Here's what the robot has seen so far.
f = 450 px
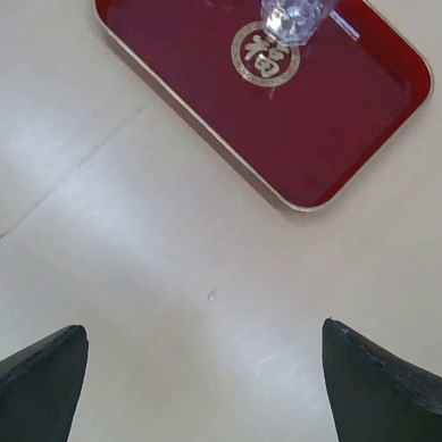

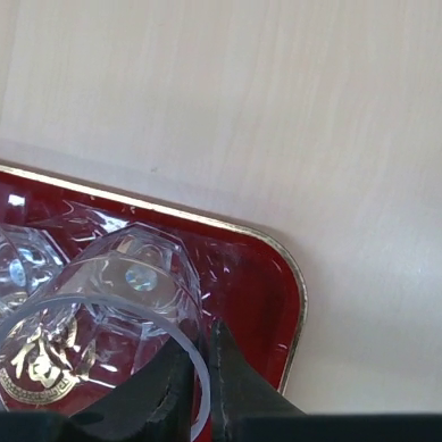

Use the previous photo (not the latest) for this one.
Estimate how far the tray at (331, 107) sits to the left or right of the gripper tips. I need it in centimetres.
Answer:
right by 9.5 cm
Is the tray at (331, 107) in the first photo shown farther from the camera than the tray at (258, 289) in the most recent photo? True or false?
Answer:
true
